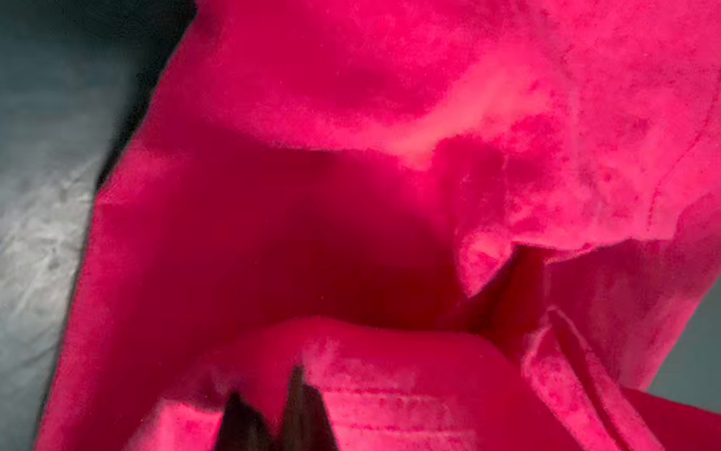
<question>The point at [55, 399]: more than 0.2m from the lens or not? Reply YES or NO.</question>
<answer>NO</answer>
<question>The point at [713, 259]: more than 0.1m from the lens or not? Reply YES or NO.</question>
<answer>YES</answer>
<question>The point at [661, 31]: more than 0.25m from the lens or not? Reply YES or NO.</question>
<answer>NO</answer>
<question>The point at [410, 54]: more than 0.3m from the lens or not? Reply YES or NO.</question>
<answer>NO</answer>
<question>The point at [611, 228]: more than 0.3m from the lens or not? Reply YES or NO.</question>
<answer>NO</answer>
